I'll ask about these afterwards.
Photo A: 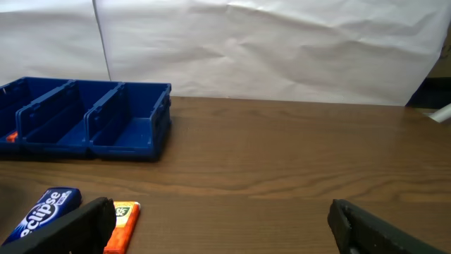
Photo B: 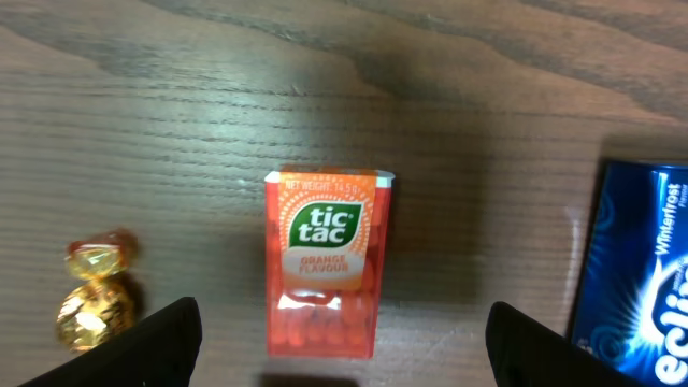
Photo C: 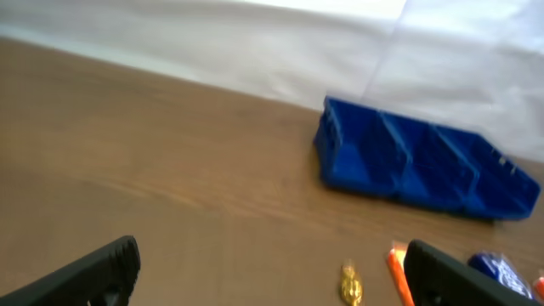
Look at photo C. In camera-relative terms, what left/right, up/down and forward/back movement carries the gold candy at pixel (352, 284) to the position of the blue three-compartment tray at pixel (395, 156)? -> right: 3.9 inches, up: 5.0 inches, forward: 4.6 inches
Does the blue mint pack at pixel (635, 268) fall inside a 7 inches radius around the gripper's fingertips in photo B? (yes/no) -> yes
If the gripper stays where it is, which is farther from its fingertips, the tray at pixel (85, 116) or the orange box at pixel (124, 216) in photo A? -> the tray
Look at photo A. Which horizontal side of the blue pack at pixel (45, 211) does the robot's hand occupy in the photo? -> right
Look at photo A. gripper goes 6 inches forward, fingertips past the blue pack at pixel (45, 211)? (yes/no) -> yes
